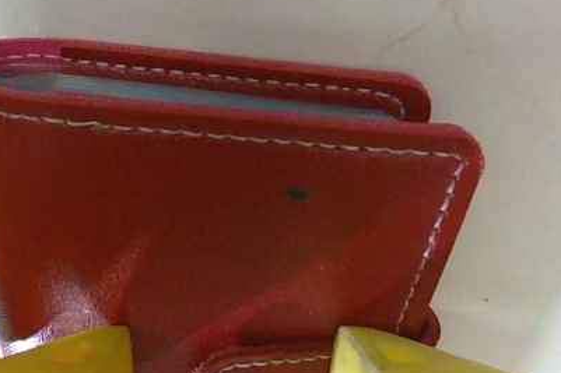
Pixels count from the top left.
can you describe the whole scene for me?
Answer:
a shiny red wallet-like case with pale stitching along its edges lies on a cream-colored surface. there's a small dark spot on its front, and yellow gripper tips poke in from the bottom of the view.
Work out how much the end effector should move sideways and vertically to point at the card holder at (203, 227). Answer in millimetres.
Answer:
About 5 millimetres to the left and 28 millimetres up.
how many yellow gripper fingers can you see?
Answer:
two yellow fingers
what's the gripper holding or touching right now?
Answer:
the gripper's fingers are at or right over a red leather-look item with pale stitching, but it's not clear if they're gripping it.
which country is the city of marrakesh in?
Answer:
marrakesh is in morocco.
